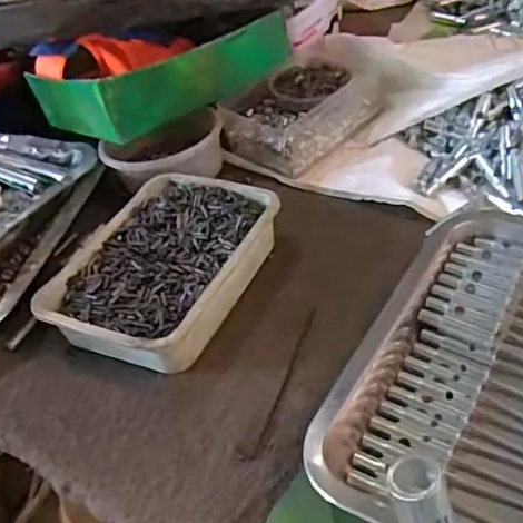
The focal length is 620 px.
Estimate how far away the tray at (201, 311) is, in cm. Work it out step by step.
Endpoints: (220, 179), (95, 352)
Real size ≈ 16.8 cm
Size in the image = √((220 − 95)² + (352 − 179)²) = 213 px
Distance = focal length × real size / size in the image = 620 × 16.8 / 213 = 48.9 cm
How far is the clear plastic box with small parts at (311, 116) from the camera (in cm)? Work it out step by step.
Endpoints: (237, 156), (370, 75)
Real size ≈ 16.0 cm
Size in the image = √((370 − 237)² + (156 − 75)²) = 156 px
Distance = focal length × real size / size in the image = 620 × 16.0 / 156 = 63.6 cm
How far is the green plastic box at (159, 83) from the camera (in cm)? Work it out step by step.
Endpoints: (44, 115), (289, 53)
Real size ≈ 25.6 cm
Size in the image = √((289 − 44)² + (115 − 53)²) = 253 px
Distance = focal length × real size / size in the image = 620 × 25.6 / 253 = 62.7 cm
